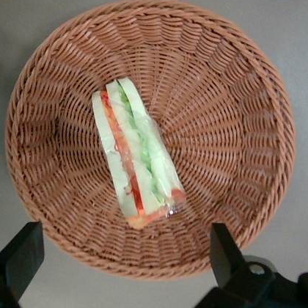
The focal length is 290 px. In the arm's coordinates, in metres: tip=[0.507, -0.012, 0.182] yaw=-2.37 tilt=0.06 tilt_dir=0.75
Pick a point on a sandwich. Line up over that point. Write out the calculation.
Sandwich: at (134, 154)
Spot straight below the gripper: (139, 189)
Error right in the picture ≈ -0.006 m
Error up in the picture ≈ 0.023 m
Picture right, in the arm's axes = (cos(yaw), sin(yaw)) = (cos(-2.37), sin(-2.37)) = (-0.717, -0.697)
Picture up, in the arm's axes = (-sin(yaw), cos(yaw)) = (0.697, -0.717)
Move = error right × picture right + error up × picture up = -0.006 × (-0.717, -0.697) + 0.023 × (0.697, -0.717) = (0.020, -0.012) m
New position = tip + move = (0.507, -0.012) + (0.020, -0.012) = (0.527, -0.024) m
Length of the move = √(0.020² + (-0.012)²) = 0.023 m
Lined up before moving (within 0.02 m)? 0.023 ≥ 0.02, so no
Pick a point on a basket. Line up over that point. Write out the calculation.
Basket: at (237, 102)
Spot straight below the gripper: (139, 189)
Error right in the picture ≈ 0.100 m
Error up in the picture ≈ 0.061 m
Picture right, in the arm's axes = (cos(yaw), sin(yaw)) = (cos(-2.37), sin(-2.37)) = (-0.717, -0.697)
Picture up, in the arm's axes = (-sin(yaw), cos(yaw)) = (0.697, -0.717)
Move = error right × picture right + error up × picture up = 0.100 × (-0.717, -0.697) + 0.061 × (0.697, -0.717) = (-0.029, -0.113) m
New position = tip + move = (0.507, -0.012) + (-0.029, -0.113) = (0.478, -0.125) m
Length of the move = √((-0.029)² + (-0.113)²) = 0.117 m
Lined up before moving (within 0.02 m)? 0.117 ≥ 0.02, so no
